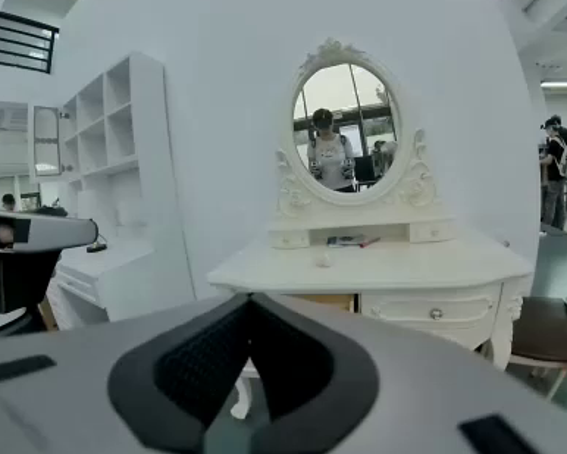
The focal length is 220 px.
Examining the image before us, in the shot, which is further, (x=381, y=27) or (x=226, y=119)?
(x=226, y=119)

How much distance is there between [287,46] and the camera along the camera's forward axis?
0.827m

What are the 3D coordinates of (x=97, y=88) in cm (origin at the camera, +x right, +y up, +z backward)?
(-125.6, 90.1, -99.4)

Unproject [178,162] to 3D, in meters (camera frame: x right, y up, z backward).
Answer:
(-0.623, 0.373, -1.182)

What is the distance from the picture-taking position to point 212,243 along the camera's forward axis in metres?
1.259

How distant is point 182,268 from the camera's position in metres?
1.314

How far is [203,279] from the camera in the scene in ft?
4.461

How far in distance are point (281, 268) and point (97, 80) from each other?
1603 millimetres

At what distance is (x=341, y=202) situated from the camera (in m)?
0.939

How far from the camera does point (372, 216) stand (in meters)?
0.901

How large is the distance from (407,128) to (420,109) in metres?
0.103

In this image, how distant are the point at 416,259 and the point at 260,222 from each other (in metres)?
0.706

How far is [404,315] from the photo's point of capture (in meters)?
0.590

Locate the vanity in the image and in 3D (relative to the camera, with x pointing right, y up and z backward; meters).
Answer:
(378, 265), at (0.292, -0.122, -0.688)

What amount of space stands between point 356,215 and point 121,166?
130.3 centimetres

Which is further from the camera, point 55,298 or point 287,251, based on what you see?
point 55,298

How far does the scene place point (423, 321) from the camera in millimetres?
562
